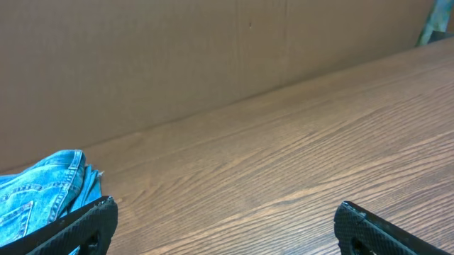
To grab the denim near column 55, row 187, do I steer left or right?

left

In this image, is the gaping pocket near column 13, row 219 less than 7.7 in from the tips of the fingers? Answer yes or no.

no

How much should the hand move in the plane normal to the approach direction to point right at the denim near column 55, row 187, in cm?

left by 25.7 cm / down by 15.8 cm

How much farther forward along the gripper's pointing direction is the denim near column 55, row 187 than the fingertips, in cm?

19.6 cm

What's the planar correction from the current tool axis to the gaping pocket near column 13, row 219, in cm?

left by 29.4 cm / down by 17.9 cm

